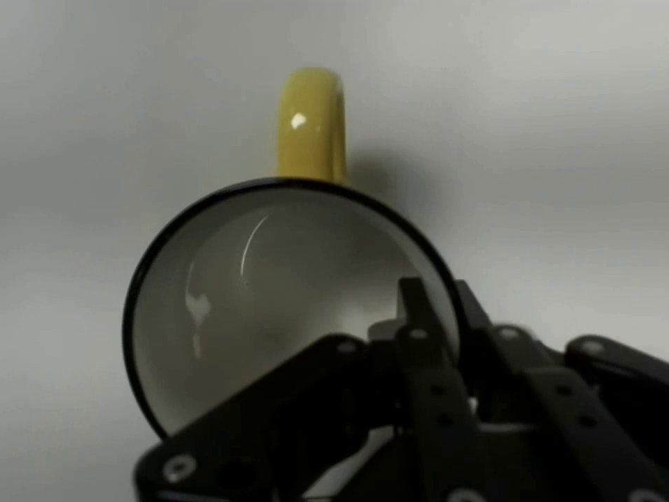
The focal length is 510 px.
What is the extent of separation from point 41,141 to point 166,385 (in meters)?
0.126

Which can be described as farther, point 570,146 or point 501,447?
point 570,146

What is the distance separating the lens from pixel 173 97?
21.8 centimetres

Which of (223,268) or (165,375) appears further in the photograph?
(223,268)

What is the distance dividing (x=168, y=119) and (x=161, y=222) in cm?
4.5

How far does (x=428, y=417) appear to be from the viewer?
90mm

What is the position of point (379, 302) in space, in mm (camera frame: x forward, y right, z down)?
(221, 20, 23)

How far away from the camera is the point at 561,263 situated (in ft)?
0.827

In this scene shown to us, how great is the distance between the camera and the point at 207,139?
0.223m

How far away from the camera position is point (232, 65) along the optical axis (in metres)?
0.216

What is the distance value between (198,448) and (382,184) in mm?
166

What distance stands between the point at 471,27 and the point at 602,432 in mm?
187

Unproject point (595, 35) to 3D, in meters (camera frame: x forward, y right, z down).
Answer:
(0.227, 0.117, -0.096)

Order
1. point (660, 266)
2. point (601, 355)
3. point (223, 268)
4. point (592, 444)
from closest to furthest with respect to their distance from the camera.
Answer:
point (592, 444) < point (601, 355) < point (223, 268) < point (660, 266)

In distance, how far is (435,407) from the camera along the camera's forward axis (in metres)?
0.092

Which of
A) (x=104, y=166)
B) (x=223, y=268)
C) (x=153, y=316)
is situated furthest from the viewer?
(x=104, y=166)

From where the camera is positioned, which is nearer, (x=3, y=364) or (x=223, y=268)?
(x=223, y=268)

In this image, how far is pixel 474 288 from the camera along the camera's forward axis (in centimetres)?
25.1

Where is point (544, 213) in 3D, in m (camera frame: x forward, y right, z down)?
(0.245, 0.102, -0.018)

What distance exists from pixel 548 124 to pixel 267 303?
15.1 cm

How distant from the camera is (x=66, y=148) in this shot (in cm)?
21.9

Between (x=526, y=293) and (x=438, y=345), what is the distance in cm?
14.8

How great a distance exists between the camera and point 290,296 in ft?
0.701
